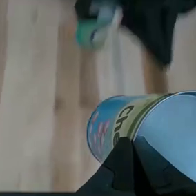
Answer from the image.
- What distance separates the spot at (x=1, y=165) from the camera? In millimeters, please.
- I'd say 327 mm.
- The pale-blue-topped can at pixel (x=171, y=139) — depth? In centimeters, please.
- It's roughly 11.9 cm from the lens.
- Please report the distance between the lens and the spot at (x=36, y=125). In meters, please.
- Somewhere near 0.364 m.
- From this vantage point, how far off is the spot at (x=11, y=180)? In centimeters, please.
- Roughly 32.1 cm from the viewpoint.
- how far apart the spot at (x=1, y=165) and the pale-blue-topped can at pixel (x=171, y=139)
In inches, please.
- It comes to 11.3 in.
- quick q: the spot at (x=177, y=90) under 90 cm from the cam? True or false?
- true
